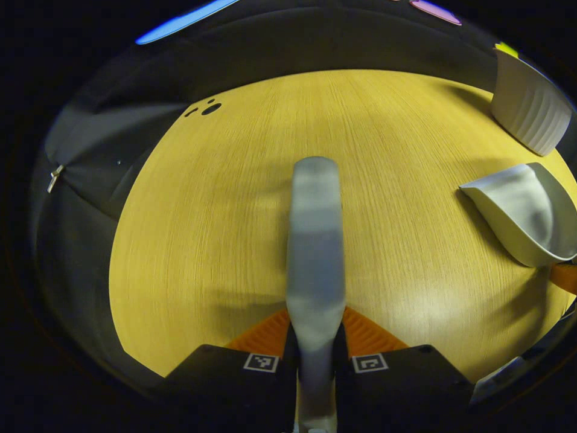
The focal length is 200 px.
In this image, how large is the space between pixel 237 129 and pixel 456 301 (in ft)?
1.195

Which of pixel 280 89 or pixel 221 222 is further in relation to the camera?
pixel 280 89

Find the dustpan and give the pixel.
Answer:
(522, 214)

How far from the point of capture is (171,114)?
0.382 metres

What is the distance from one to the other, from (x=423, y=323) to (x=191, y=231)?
0.250m

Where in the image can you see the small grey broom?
[315, 240]

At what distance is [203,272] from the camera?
17.5cm

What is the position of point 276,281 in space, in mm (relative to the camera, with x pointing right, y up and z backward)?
(-11, -62, -154)

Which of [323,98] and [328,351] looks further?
[323,98]

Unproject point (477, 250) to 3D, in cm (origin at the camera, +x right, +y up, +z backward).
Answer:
(17.5, -3.6, -11.2)

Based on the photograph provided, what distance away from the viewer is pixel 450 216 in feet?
0.444

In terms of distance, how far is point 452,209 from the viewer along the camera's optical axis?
0.137 m

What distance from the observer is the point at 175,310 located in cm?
16.3

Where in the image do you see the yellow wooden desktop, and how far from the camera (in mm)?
(216, 228), 193 mm

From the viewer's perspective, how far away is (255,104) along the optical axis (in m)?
0.296

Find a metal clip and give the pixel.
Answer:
(55, 177)

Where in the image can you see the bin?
(531, 107)

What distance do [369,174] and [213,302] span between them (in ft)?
0.684

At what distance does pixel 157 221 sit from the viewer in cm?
22.5

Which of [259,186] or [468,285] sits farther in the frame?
[259,186]

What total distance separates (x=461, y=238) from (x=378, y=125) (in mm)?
182

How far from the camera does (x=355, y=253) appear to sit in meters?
0.147
